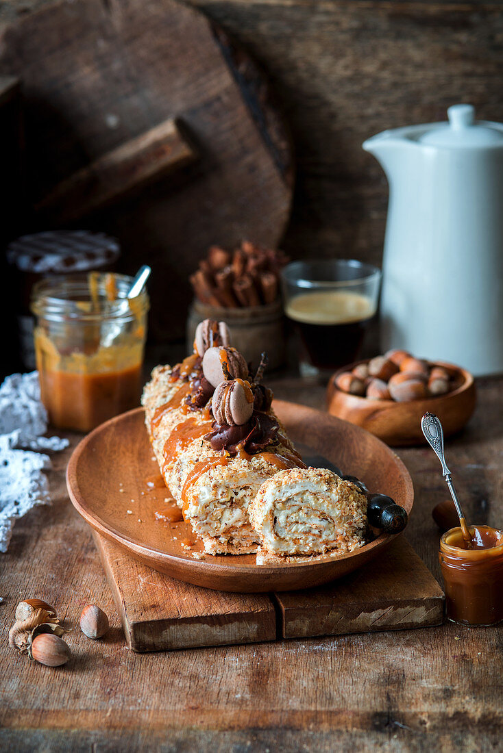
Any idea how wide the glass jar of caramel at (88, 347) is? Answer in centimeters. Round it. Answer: 9 cm
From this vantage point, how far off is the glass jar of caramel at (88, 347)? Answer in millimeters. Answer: I'd estimate 957 mm.
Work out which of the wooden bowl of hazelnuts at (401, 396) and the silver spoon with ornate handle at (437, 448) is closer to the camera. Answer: It looks like the silver spoon with ornate handle is nearer.
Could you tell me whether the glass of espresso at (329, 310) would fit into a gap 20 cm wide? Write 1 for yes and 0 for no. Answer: 1
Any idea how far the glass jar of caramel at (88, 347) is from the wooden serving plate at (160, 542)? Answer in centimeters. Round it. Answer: About 26 cm.
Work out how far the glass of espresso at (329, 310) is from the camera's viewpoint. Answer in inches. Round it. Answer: The camera is 41 in from the glass of espresso at (329, 310).
